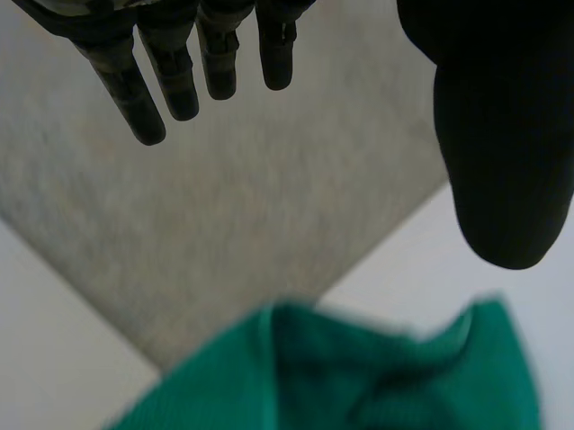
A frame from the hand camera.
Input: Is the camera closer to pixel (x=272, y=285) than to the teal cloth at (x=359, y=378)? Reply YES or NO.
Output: NO
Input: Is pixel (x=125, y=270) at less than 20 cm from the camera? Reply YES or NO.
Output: NO
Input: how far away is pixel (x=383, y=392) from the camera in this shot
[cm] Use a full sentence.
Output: The z-distance from the camera to pixel (x=383, y=392) is 23.4 cm.
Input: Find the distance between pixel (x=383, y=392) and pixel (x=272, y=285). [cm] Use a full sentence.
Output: The segment joining pixel (x=383, y=392) and pixel (x=272, y=285) has a length of 36.9 cm.
